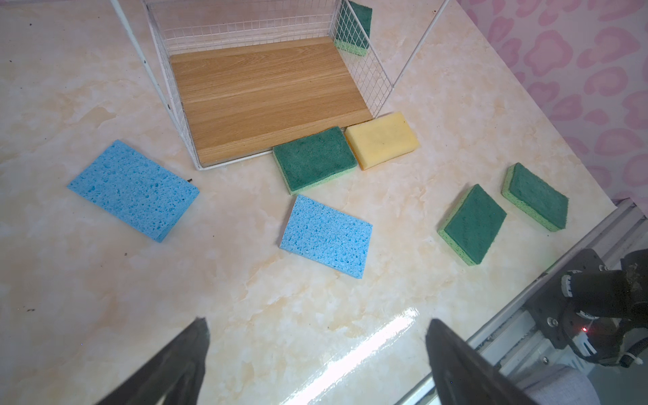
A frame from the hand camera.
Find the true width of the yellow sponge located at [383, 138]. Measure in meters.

0.070 m

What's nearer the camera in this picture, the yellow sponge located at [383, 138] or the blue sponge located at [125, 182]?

the blue sponge

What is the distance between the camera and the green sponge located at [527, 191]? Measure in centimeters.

41.2 cm

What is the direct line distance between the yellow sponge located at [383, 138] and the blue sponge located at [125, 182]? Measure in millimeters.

371 mm

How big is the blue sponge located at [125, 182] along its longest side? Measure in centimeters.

12.3 cm

